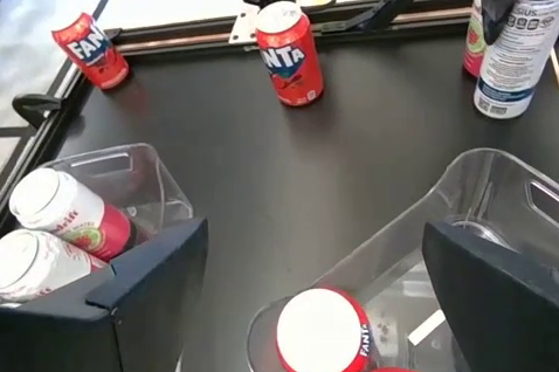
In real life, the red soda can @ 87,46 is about 11.2 centimeters long.
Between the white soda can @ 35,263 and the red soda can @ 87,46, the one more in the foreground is the white soda can.
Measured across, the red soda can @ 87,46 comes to 6.3 centimeters.
